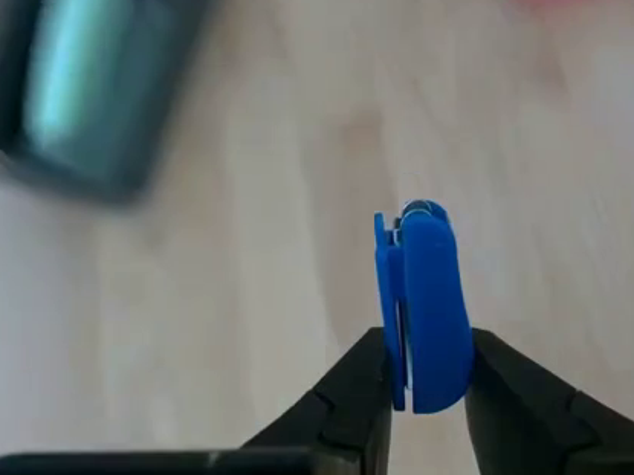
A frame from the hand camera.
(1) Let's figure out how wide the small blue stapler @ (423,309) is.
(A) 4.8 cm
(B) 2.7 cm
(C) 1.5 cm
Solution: (C)
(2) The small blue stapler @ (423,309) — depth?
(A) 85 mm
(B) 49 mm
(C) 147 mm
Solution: (A)
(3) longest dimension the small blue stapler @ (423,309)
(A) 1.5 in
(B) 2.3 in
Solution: (A)
